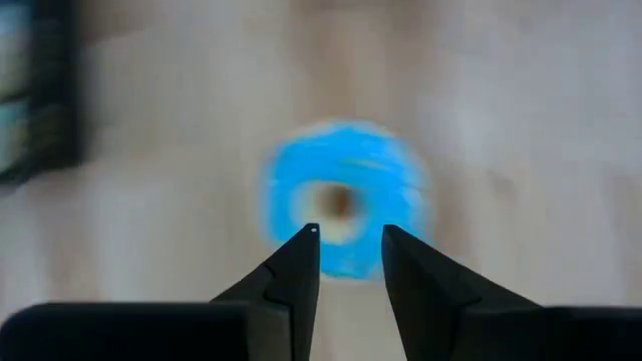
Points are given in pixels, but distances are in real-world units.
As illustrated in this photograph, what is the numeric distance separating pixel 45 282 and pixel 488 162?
0.914 ft

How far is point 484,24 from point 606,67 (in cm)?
6.5

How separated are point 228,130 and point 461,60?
0.136 metres

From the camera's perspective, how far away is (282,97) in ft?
0.613

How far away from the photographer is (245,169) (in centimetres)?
19.0

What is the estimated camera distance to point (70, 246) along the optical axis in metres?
0.205

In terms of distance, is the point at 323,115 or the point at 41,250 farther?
the point at 41,250

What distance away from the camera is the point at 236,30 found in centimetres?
19.0

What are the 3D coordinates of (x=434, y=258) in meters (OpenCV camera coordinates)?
(0.027, 0.019, 0.079)

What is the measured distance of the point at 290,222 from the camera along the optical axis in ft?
0.506

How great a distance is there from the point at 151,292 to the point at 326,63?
172 mm

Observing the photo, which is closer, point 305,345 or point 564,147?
point 305,345

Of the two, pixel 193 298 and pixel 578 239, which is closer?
pixel 578 239

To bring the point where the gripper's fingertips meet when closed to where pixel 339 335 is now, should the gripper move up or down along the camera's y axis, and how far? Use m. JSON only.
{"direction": "down", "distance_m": 0.069}

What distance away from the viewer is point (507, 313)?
0.046 meters

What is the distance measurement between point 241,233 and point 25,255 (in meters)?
0.146

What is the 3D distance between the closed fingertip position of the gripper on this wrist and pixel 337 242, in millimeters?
45

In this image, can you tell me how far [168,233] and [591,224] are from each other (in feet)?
0.770

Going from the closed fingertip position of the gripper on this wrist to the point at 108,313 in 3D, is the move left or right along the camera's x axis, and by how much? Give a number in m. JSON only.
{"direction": "left", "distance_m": 0.034}

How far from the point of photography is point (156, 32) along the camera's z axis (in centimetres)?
19.6

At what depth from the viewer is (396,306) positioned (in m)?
0.091

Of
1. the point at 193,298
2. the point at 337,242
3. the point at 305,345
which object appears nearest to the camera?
the point at 305,345

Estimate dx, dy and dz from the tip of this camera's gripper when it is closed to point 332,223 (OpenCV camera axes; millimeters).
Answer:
(-6, 1, 47)

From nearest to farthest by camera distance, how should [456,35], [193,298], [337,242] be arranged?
[337,242], [456,35], [193,298]

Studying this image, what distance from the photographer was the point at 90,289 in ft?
0.669

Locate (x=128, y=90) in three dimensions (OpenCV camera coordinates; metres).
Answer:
(-0.118, -0.056, 0.198)

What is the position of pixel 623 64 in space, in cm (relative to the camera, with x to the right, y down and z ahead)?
(15.3, -5.9, 16.4)
